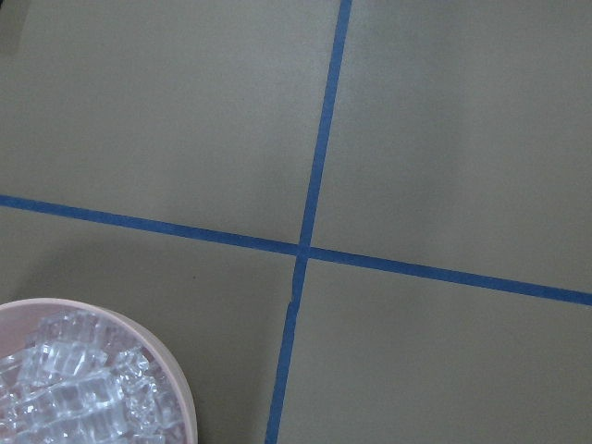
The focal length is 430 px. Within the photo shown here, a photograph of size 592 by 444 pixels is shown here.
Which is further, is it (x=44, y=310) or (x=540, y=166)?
(x=540, y=166)

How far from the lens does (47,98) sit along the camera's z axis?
0.396 meters

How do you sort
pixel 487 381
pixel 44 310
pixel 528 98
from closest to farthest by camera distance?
pixel 44 310 < pixel 487 381 < pixel 528 98

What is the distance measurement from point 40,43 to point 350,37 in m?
0.291

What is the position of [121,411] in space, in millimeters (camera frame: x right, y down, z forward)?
(-127, 138, 309)

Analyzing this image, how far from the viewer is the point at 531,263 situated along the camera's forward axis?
0.364 metres

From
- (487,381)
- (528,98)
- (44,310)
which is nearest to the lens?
(44,310)

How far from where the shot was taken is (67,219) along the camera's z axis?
1.257 feet

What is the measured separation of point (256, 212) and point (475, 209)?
0.626 feet

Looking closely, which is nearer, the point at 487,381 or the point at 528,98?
the point at 487,381

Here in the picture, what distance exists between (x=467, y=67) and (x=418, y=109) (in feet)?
0.193

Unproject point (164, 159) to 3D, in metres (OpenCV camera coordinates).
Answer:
(-0.120, -0.055, 0.386)

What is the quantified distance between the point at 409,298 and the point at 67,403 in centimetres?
27.5

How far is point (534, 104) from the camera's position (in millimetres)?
378

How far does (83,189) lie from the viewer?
38.6 centimetres

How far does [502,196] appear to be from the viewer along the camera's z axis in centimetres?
37.1

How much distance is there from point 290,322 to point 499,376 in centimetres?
18.0

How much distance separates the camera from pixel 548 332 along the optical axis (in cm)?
35.8

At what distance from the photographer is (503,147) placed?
1.231 ft

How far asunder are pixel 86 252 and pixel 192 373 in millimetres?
142

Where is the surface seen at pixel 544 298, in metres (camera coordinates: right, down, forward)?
(0.209, 0.066, 0.361)

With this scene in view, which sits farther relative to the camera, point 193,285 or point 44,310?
point 193,285

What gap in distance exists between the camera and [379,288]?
367mm
